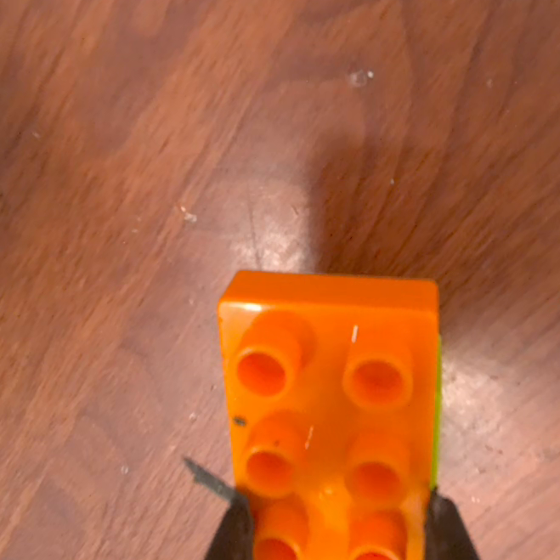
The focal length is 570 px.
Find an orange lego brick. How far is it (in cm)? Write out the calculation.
Location: (331, 345)
Opposite edges: (234, 469), (434, 469)
Apparent size = 434 - 234 = 200 px
Real size ~ 3.1 cm
Distance = focal length * real size / apparent size = 570 * 3.1 / 200 = 8.8 cm
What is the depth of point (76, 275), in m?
0.120
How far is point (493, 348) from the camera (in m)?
0.111
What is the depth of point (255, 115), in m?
0.103
